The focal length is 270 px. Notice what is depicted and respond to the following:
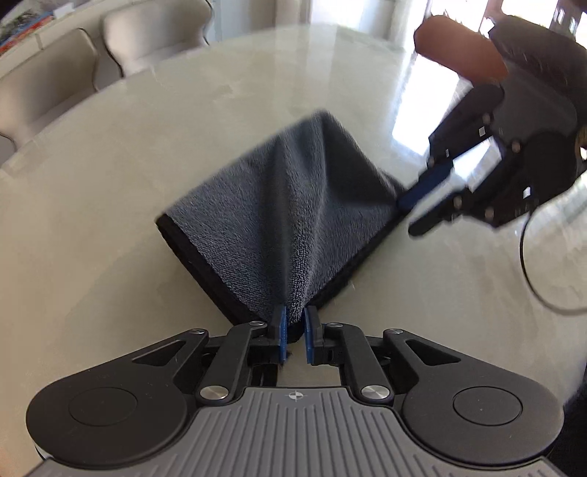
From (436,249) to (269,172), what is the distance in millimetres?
162

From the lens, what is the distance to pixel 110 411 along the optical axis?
46 mm

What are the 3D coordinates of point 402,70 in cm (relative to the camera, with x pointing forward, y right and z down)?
(45.1, 23.2, -37.6)

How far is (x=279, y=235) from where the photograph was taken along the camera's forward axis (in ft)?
0.594

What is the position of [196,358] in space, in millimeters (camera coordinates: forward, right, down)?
(78, -31, 35)

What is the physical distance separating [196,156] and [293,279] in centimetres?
19.1

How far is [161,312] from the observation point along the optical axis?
186 mm

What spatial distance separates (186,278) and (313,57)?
0.480 meters

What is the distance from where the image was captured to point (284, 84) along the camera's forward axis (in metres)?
0.363

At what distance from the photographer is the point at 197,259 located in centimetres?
17.0

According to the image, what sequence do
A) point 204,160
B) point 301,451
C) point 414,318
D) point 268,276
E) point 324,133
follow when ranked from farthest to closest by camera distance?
1. point 204,160
2. point 324,133
3. point 414,318
4. point 268,276
5. point 301,451

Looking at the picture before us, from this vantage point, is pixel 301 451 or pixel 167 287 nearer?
pixel 301 451

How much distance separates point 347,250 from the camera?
0.188 meters

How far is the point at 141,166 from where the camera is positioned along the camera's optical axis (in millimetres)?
263

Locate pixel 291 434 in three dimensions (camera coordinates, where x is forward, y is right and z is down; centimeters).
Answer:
(4.8, 0.0, 3.9)

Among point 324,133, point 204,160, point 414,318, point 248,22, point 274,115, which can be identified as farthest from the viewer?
point 248,22

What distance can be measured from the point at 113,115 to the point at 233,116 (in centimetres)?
21.2

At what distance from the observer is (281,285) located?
0.538 ft

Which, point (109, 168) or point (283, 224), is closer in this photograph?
point (283, 224)

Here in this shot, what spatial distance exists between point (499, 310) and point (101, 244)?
37.7 cm

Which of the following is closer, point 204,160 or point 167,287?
point 167,287

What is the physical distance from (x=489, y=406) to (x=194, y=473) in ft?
0.224

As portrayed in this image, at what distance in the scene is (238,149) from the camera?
0.911ft
